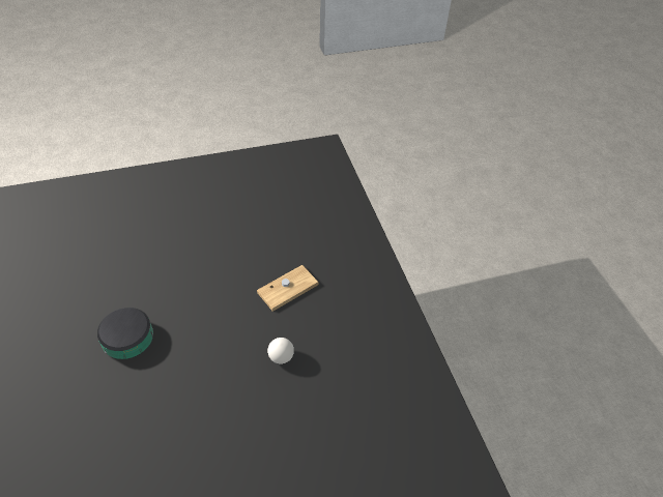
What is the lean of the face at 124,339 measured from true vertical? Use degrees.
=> 90 deg
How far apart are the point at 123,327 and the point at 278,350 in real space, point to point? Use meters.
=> 0.261 metres
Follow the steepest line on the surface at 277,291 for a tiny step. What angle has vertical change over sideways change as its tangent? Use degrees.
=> 2 deg
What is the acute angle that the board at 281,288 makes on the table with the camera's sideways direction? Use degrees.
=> 37 deg
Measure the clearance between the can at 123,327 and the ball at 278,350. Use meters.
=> 0.200 metres
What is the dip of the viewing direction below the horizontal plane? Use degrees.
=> 49 deg
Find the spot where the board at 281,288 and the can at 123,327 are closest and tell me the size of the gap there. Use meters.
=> 0.191 metres
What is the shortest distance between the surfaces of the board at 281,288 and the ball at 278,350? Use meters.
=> 0.074 metres
